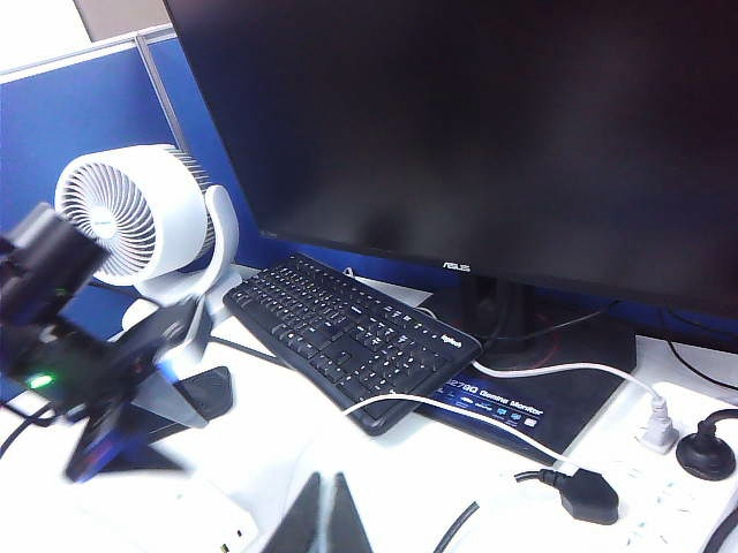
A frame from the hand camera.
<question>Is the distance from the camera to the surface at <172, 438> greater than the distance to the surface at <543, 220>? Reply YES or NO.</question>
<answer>YES.</answer>
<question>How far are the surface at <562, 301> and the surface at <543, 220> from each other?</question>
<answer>~22.7 centimetres.</answer>
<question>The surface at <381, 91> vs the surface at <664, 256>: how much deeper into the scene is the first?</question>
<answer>~6.8 centimetres.</answer>
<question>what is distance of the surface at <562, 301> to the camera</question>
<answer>~60.9 centimetres.</answer>
